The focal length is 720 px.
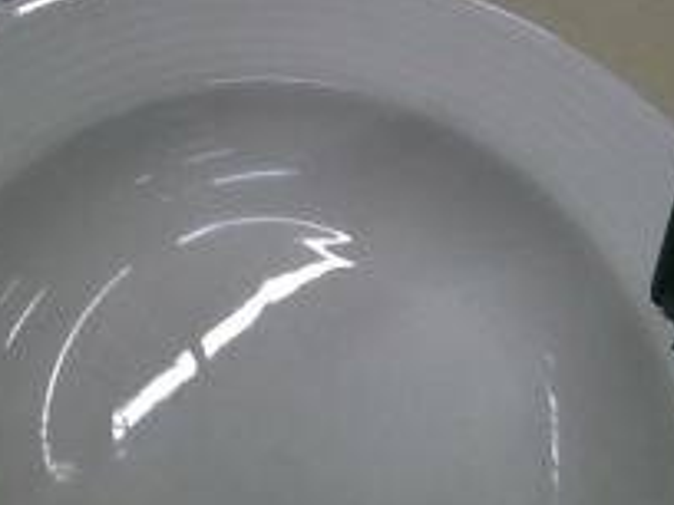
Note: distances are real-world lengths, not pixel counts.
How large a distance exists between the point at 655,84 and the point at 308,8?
0.107 meters

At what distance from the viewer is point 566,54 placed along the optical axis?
171 millimetres

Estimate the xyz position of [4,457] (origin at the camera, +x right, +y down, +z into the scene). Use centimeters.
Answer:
(-6.6, 4.1, 13.7)

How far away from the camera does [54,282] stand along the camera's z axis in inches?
5.82

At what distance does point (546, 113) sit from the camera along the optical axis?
0.168 meters

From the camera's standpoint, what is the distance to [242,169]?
0.540 feet

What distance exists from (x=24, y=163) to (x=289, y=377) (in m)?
0.072

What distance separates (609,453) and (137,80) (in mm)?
127

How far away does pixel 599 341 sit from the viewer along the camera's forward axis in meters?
0.163

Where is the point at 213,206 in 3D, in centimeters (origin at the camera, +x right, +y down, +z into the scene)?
(-2.9, -1.1, 16.3)

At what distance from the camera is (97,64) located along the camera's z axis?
0.484 ft

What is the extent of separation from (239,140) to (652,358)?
0.100 m

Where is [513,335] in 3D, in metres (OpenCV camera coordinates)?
(0.039, 0.019, 0.169)

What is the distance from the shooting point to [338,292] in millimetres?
166

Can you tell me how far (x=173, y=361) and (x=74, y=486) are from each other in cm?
3.2

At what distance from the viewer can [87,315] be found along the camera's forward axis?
0.150 m

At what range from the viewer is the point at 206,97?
156mm

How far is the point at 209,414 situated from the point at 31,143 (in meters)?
0.068
